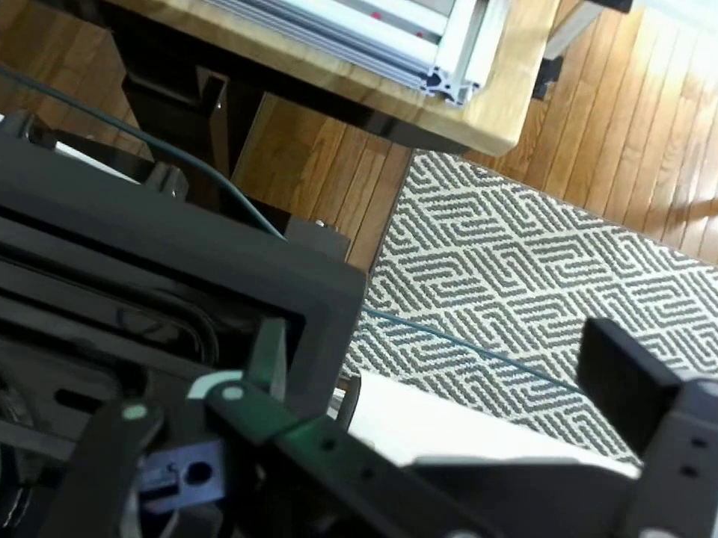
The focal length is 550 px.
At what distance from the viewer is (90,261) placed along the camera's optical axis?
0.256 m

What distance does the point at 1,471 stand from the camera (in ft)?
0.941

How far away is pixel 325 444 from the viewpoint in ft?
0.301

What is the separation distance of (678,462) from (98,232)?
0.238 m

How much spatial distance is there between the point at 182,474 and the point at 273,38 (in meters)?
0.338

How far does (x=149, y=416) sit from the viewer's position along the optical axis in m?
0.104

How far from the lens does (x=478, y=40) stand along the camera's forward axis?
0.397 meters

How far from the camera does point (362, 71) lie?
39.0 centimetres

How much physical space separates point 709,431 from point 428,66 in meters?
0.332

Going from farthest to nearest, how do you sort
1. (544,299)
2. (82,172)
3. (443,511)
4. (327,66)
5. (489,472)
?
(544,299), (327,66), (82,172), (489,472), (443,511)

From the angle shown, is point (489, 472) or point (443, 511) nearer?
point (443, 511)

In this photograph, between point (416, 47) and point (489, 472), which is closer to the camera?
point (489, 472)

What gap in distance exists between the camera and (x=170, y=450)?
0.107 metres

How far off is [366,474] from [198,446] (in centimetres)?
4.2

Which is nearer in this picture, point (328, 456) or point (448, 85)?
point (328, 456)

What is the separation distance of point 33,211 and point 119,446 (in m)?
0.193

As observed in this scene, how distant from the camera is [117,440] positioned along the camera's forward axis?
97 mm

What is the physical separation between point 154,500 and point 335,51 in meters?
0.342

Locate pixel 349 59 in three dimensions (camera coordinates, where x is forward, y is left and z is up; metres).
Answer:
(0.387, 0.007, 0.148)

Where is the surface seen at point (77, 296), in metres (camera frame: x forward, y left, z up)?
(0.266, 0.140, -0.014)

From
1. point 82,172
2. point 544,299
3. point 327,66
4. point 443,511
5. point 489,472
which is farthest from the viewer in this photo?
point 544,299

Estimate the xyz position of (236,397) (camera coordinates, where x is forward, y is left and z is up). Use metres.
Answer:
(0.112, 0.025, -0.027)

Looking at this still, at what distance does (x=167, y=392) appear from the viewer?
0.910 ft
